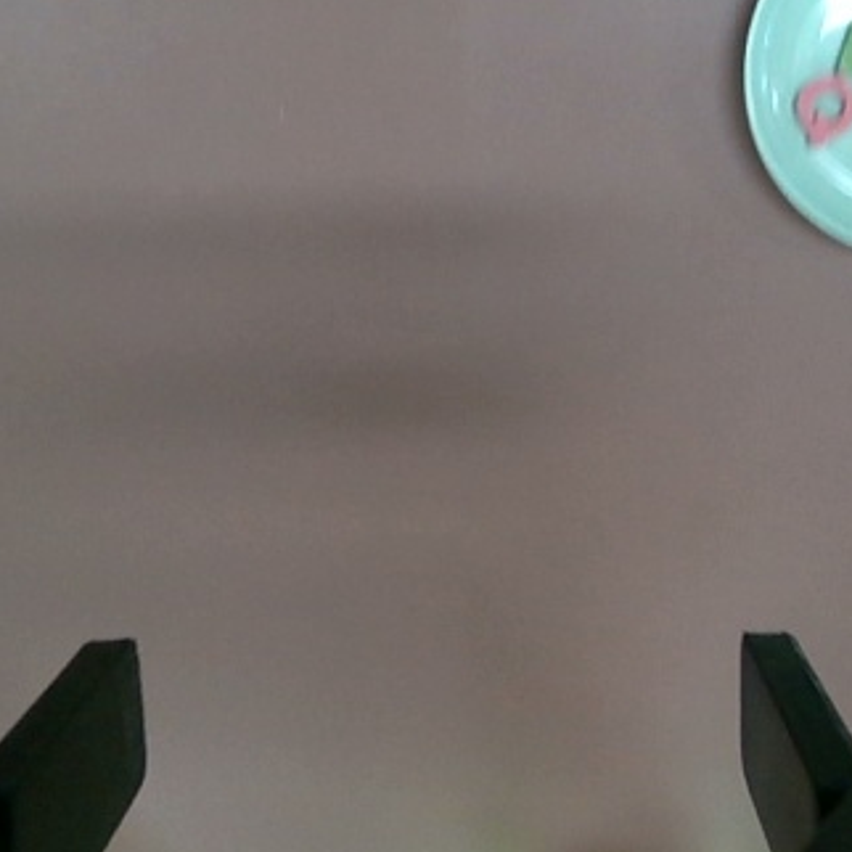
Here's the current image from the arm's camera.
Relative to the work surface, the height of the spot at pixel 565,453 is 0.0cm.
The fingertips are 42.9cm off the work surface.
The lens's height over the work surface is 57.4cm.
